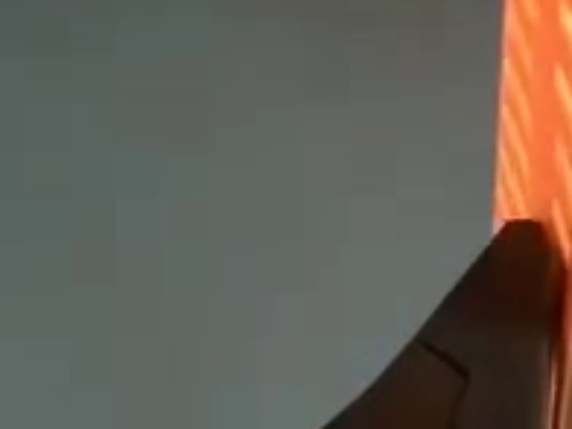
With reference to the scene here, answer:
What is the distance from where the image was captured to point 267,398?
27.6cm

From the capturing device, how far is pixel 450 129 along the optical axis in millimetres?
237

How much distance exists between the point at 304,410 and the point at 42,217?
0.300ft

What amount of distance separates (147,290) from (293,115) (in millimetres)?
60

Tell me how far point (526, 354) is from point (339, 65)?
0.162 meters

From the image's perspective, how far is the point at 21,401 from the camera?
0.268 m

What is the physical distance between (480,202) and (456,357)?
0.181 m

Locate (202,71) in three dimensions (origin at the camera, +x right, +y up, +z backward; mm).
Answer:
(-18, 33, -225)

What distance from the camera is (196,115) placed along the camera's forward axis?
0.231 m

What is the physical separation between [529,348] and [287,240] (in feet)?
0.587

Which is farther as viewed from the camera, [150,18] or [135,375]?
[135,375]

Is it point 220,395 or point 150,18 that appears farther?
point 220,395

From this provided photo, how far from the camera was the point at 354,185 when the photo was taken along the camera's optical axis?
0.798ft

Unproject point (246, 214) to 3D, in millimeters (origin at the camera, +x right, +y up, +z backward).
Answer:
(-9, 0, -245)

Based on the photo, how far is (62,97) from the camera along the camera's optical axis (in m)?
0.226

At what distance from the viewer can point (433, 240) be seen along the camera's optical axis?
25.4 cm

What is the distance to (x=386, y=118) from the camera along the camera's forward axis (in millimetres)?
234

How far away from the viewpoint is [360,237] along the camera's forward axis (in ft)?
0.825

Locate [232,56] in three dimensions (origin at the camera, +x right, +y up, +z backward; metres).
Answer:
(-0.012, 0.037, -0.223)

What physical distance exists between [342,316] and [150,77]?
0.084 meters
